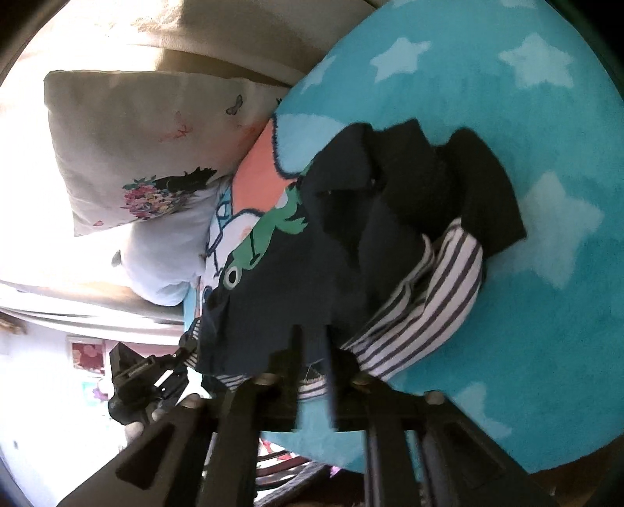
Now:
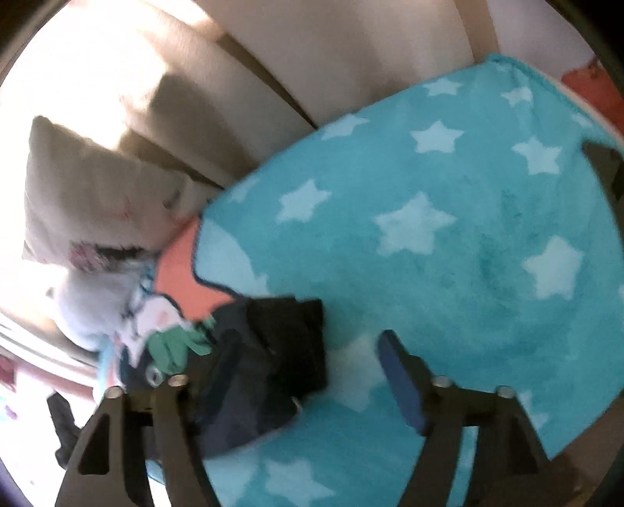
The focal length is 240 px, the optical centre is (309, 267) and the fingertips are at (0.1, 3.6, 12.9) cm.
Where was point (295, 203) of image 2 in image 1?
[391, 61]
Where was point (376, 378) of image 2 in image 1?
[582, 229]
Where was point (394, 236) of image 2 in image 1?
[526, 70]
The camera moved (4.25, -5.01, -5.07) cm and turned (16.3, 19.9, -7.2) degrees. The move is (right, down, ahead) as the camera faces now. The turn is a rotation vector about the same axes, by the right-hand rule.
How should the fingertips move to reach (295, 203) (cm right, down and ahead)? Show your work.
In image 1: (391, 61)
Lens distortion: too large to triangulate
Depth ≈ 23.9 cm
Right of the camera = (x - centre x) * depth / focal length = (295 - 309) * 23.9 / 240 = -1.4 cm
Down from the camera = (y - centre y) * depth / focal length = (203 - 267) * 23.9 / 240 = -6.4 cm
From the fingertips = (right, down, depth) - fingertips = (-1.4, -6.4, 23.9) - (0.1, 3.6, 12.9) = (-1.5, -10.0, 11.0) cm
Between the fingers? no
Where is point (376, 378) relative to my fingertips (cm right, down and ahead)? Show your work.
In image 1: (582, 229)
Lens distortion: too large to triangulate
Depth ≈ 13.7 cm
Right of the camera ≈ 4.3 cm
Down from the camera ≈ 7.1 cm
From the fingertips = (right, down, depth) - fingertips = (4.3, 7.1, 13.7) - (0.1, 3.6, 12.9) = (4.2, 3.5, 0.8) cm
Between the fingers? no
